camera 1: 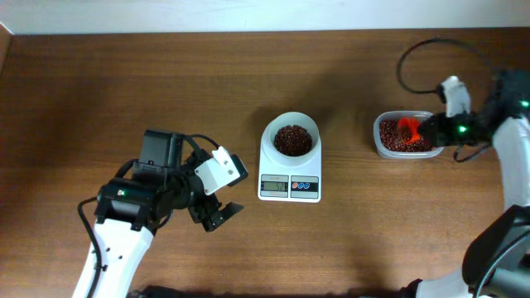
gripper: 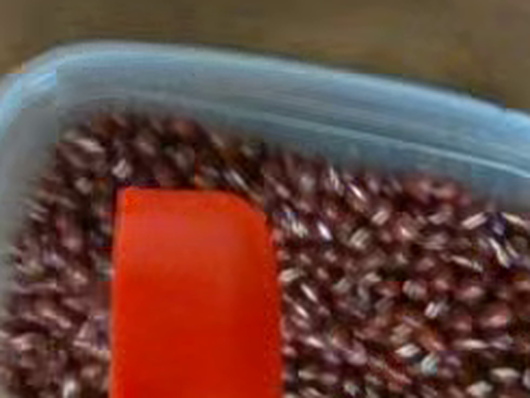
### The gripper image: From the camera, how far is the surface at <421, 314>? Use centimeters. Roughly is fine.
Depth: 18 cm.

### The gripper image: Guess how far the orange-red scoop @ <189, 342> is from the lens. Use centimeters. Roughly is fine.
Looks like 11 cm.

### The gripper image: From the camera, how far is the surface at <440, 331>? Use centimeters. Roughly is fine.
Roughly 18 cm.

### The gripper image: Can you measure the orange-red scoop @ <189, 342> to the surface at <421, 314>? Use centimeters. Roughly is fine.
I get 9 cm.

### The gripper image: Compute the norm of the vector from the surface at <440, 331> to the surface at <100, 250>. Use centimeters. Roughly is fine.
About 8 cm, straight-line.

